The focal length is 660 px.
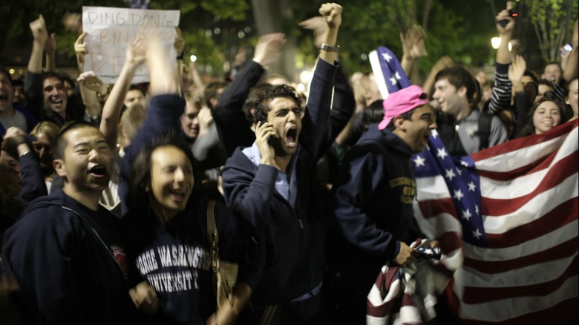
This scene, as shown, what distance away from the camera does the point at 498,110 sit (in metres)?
6.44

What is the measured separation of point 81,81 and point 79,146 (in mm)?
2192

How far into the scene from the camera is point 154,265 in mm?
3275

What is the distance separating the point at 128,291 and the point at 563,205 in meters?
3.72

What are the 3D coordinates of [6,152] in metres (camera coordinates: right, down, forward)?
(-1.83, -0.06, 4.27)

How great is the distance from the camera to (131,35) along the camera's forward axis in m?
5.86

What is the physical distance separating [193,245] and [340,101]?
2.14 metres

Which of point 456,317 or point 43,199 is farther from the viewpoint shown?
point 456,317

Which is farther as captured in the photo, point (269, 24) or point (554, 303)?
point (269, 24)

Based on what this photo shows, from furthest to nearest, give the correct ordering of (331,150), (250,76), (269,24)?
(269,24), (331,150), (250,76)

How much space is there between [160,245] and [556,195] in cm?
350

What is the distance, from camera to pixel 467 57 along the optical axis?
31375mm

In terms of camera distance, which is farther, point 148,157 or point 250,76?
point 250,76

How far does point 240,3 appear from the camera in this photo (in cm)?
2034

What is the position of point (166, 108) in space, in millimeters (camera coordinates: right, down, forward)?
(-659, -289, 3541)

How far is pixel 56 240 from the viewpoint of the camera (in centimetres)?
296

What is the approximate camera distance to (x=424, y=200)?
5.33 meters

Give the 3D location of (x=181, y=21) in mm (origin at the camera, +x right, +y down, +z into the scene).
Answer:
(-3658, -4764, 22344)

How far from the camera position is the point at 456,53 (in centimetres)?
3122

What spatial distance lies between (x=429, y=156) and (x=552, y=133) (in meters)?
1.09

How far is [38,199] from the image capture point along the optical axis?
3.18 m

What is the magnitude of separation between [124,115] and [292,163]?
4.96ft

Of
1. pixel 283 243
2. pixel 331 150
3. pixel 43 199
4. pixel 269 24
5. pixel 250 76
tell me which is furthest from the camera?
pixel 269 24
